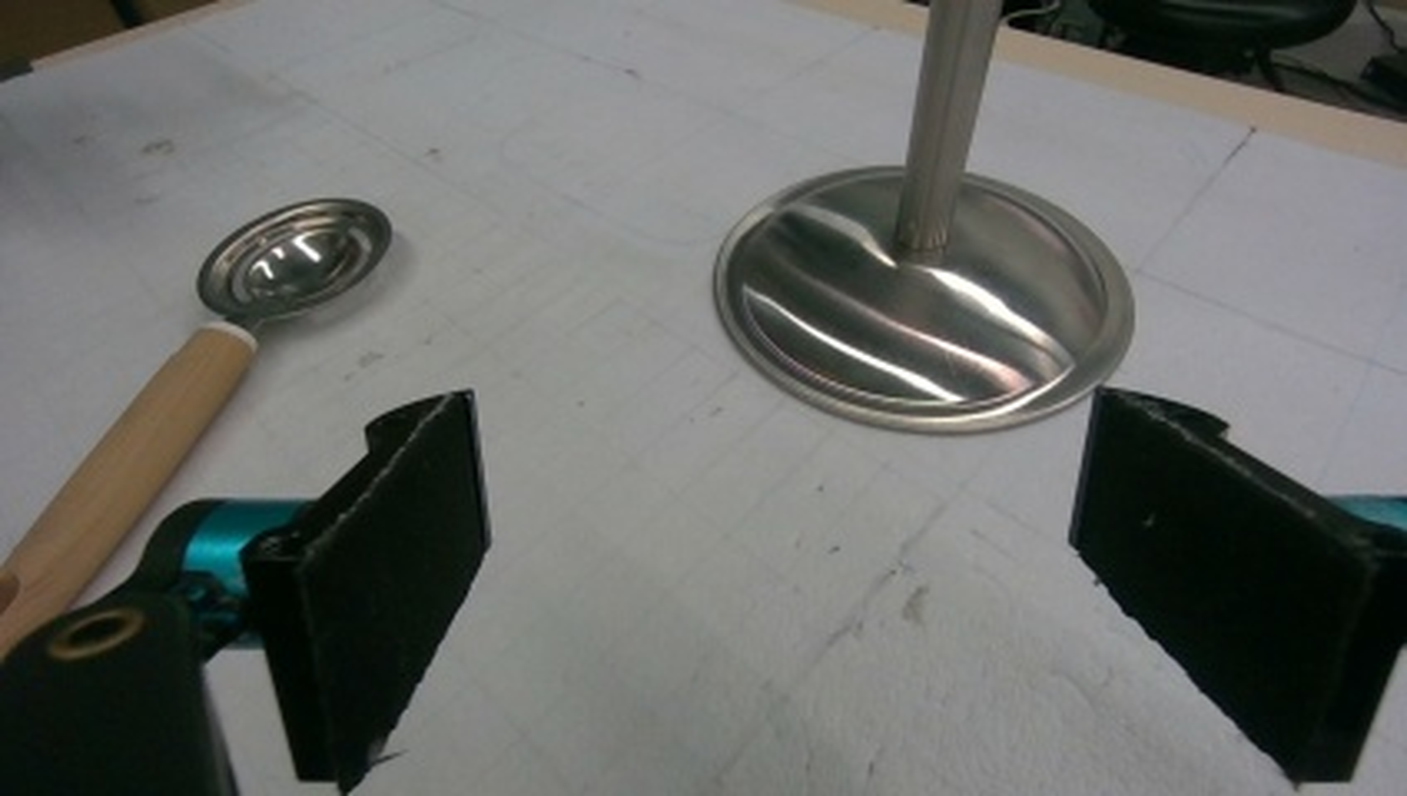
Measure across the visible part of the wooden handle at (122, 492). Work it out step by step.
Real span ≈ 2.2 cm
Edges: (85, 463), (145, 510)
Apparent span = √((145 − 85)² + (510 − 463)²) = 76 px
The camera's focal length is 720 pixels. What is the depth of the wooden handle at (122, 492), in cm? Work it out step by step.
Distance from the camera = focal length × real span / apparent span = 720 × 2.2 / 76 = 20.8 cm
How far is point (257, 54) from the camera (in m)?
0.448
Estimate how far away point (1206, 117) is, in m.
0.313
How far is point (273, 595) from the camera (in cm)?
6.0
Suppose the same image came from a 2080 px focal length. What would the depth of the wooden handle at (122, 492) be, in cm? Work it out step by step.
Distance from the camera = focal length × real span / apparent span = 2080 × 2.2 / 76 = 60.2 cm
